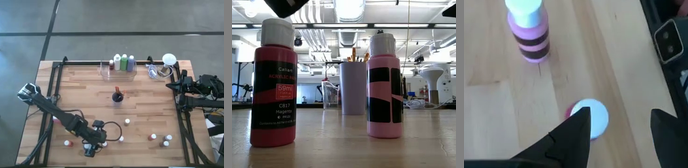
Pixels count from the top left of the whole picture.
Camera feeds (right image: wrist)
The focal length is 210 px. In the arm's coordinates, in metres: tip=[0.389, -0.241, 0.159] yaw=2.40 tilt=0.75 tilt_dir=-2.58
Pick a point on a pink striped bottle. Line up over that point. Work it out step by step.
Pink striped bottle: at (527, 23)
Spot straight below the gripper: (603, 127)
Error right in the picture ≈ -0.060 m
Error up in the picture ≈ 0.080 m
Picture right, in the arm's axes = (cos(yaw), sin(yaw)) = (cos(2.40), sin(2.40)) = (-0.737, 0.675)
Picture up, in the arm's axes = (-sin(yaw), cos(yaw)) = (-0.675, -0.737)
Move = error right × picture right + error up × picture up = -0.060 × (-0.737, 0.675) + 0.080 × (-0.675, -0.737) = (-0.010, -0.099) m
Goal = tip + move = (0.389, -0.241) + (-0.010, -0.099) = (0.379, -0.340) m
Distance to move = √((-0.010)² + (-0.099)²) = 0.100 m
Already lined up (within 0.02 m)? 0.100 ≥ 0.02, so no
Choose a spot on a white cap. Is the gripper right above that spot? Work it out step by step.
White cap: at (599, 117)
Spot straight below the gripper: (603, 127)
Error right in the picture ≈ -0.003 m
Error up in the picture ≈ 0.007 m
Picture right, in the arm's axes = (cos(yaw), sin(yaw)) = (cos(2.40), sin(2.40)) = (-0.737, 0.675)
Picture up, in the arm's axes = (-sin(yaw), cos(yaw)) = (-0.675, -0.737)
Move = error right × picture right + error up × picture up = -0.003 × (-0.737, 0.675) + 0.007 × (-0.675, -0.737) = (-0.003, -0.007) m
Goal = tip + move = (0.389, -0.241) + (-0.003, -0.007) = (0.386, -0.248) m
Distance to move = √((-0.003)² + (-0.007)²) = 0.008 m
Lined up (within 0.02 m)? 0.008 < 0.02, so yes
